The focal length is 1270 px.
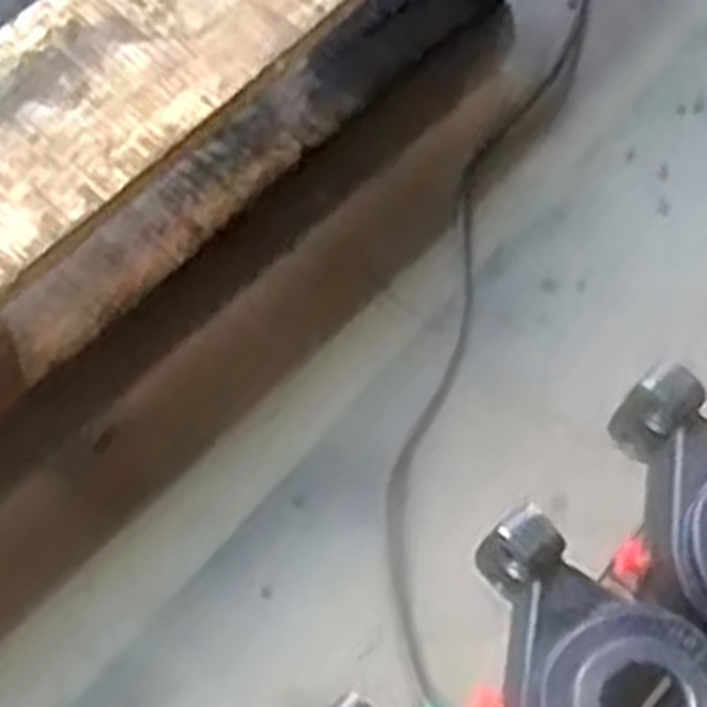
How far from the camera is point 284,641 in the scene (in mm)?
811

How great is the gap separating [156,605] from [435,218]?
1.148 ft

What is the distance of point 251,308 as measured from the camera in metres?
0.91

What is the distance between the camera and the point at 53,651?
80.2 centimetres

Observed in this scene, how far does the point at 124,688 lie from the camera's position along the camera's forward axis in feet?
2.62

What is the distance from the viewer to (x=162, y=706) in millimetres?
797

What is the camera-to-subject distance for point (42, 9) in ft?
2.79

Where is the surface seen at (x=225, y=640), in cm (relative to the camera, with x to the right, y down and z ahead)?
(-8.3, 18.6, 81.1)

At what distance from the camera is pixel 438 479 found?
864 millimetres

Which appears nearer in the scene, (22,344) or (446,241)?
(22,344)

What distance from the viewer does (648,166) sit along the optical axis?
3.192 feet

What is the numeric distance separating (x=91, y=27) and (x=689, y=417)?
1.491ft

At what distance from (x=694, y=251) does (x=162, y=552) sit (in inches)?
17.51

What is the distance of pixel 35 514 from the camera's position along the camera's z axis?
33.46 inches

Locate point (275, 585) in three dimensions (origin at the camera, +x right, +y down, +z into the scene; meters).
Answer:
(-0.052, 0.153, 0.825)

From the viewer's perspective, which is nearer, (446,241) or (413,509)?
(413,509)

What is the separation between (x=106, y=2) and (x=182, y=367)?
0.801 feet

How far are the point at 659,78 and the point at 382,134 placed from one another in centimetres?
22.3

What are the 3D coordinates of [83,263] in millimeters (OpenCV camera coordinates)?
(-184, -60, 876)

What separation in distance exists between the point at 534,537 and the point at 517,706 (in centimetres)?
8.7
